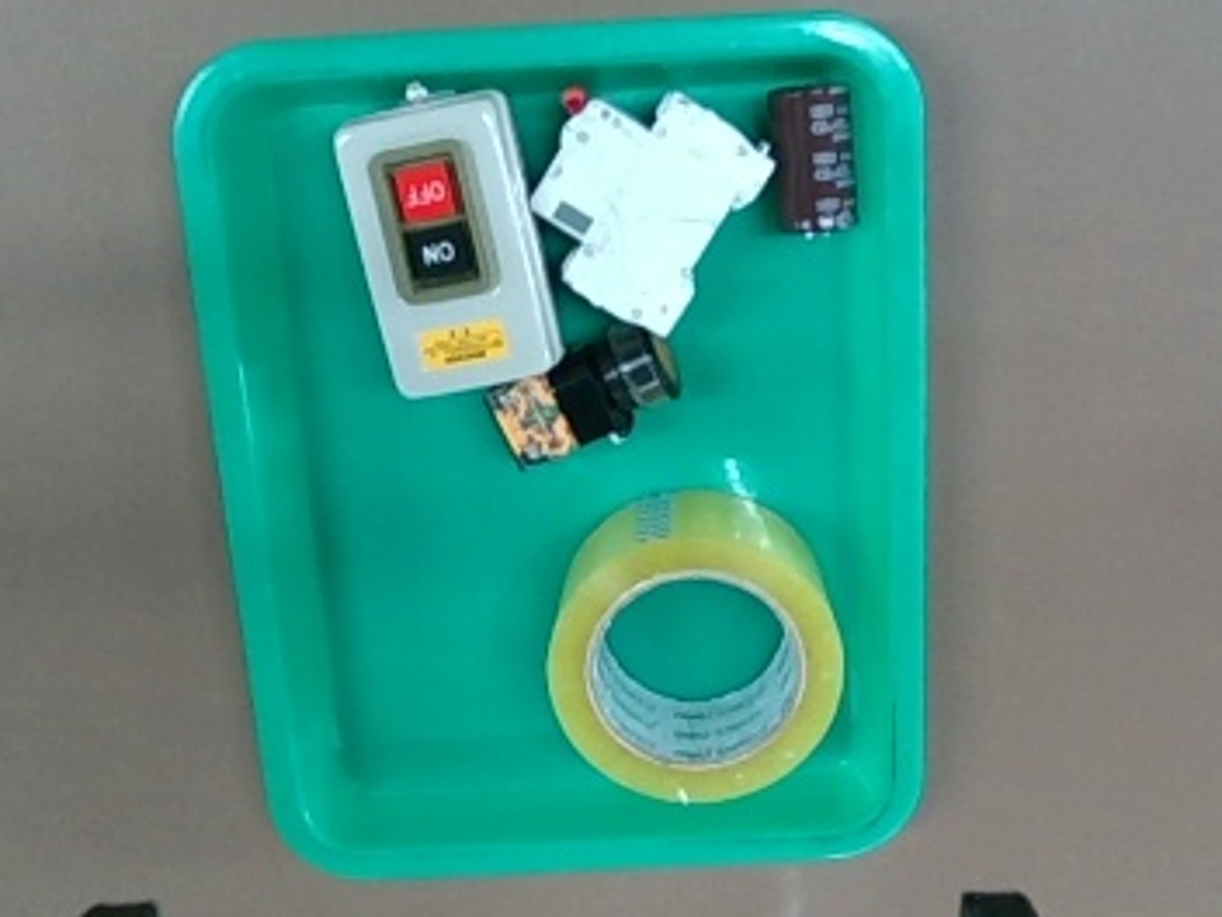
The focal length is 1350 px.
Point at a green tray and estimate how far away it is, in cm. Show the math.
Position in the image: (414, 748)
Edges: (544, 25), (580, 865)
Size in pixels = √((580 − 544)² + (865 − 25)²) = 841 px
Physical size ≈ 33.1 cm
Distance from the camera = focal length × physical size / size in pixels = 1350 × 33.1 / 841 = 53.1 cm
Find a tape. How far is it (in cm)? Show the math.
Position in the image: (730, 745)
Edges: (696, 491), (696, 800)
Size in pixels = 800 − 491 = 309 px
Physical size ≈ 11.9 cm
Distance from the camera = focal length × physical size / size in pixels = 1350 × 11.9 / 309 = 52.0 cm
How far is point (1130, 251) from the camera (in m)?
0.509
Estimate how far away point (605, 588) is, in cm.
49.4
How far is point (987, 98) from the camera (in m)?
0.493
